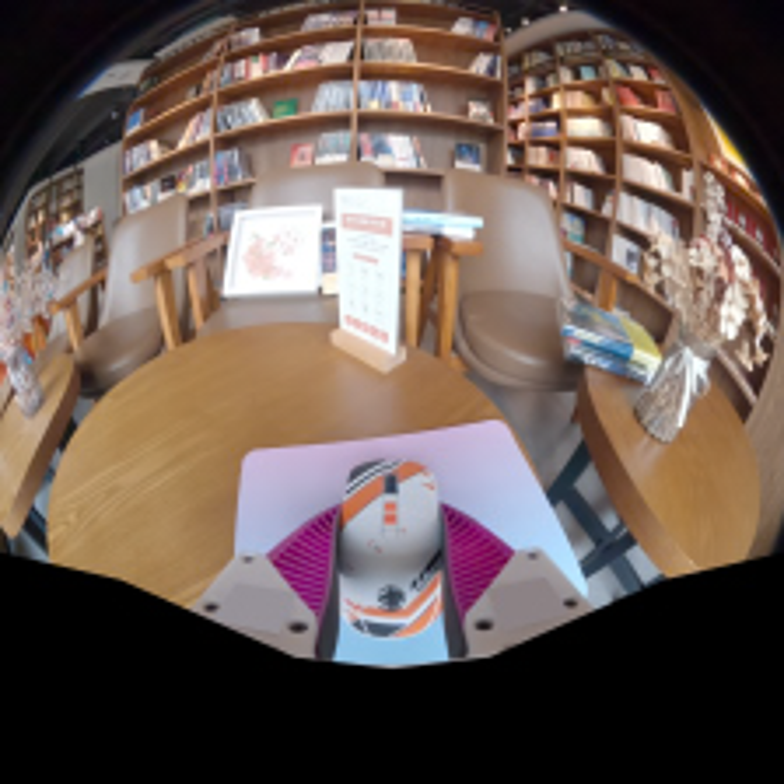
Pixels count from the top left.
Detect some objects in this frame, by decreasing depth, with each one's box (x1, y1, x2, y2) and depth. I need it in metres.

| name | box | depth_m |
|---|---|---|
| book | [290, 144, 315, 168] | 1.403 |
| book | [455, 144, 483, 172] | 1.370 |
| white framed picture | [224, 206, 322, 298] | 0.773 |
| brown leather chair | [200, 161, 385, 336] | 0.772 |
| brown leather chair | [444, 168, 581, 392] | 0.729 |
| book | [560, 301, 662, 371] | 0.415 |
| white menu sign | [336, 189, 402, 354] | 0.291 |

